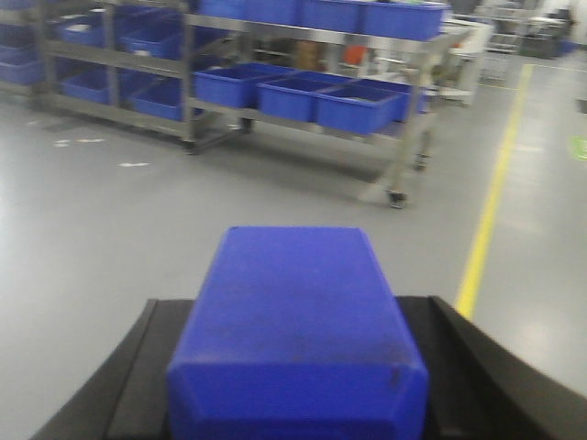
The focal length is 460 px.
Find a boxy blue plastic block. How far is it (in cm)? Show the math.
Position in the image: (296, 348)
Edges: (182, 333), (409, 333)
Size in pixels = 409 - 182 = 227 px
Physical size: about 3.9 cm
Depth = focal length * physical size / size in pixels = 460 * 3.9 / 227 = 7.9 cm
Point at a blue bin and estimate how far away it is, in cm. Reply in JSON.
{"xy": [396, 20], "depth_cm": 202.6}
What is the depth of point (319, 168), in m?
2.917
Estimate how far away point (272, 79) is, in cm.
274.4
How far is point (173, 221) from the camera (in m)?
2.210
